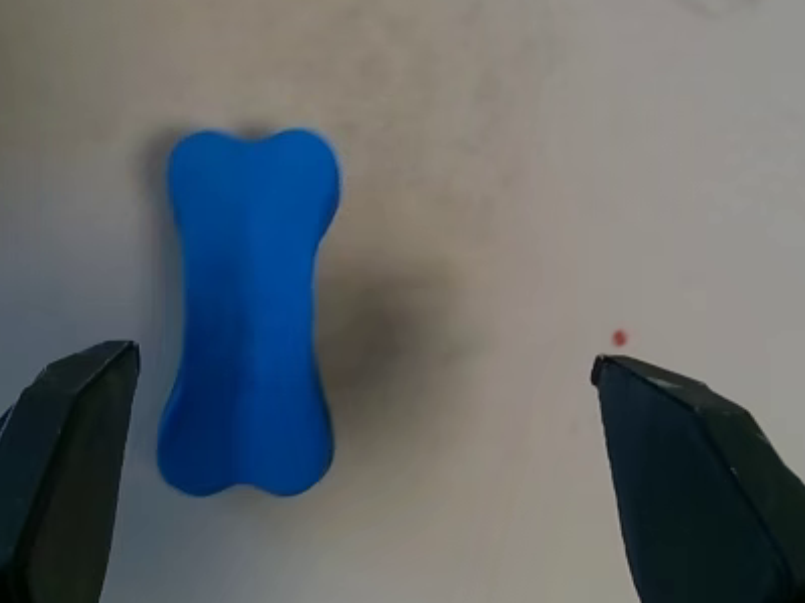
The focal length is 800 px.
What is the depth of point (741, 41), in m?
0.168
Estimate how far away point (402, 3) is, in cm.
16.5
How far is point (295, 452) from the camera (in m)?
0.154
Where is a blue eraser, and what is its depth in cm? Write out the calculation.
Location: (253, 309)
Edges: (243, 484), (253, 137)
Apparent span = sqrt((253 - 243)^2 + (484 - 137)^2) = 347 px
Physical span: about 6.7 cm
Depth = focal length * physical span / apparent span = 800 * 6.7 / 347 = 15.4 cm
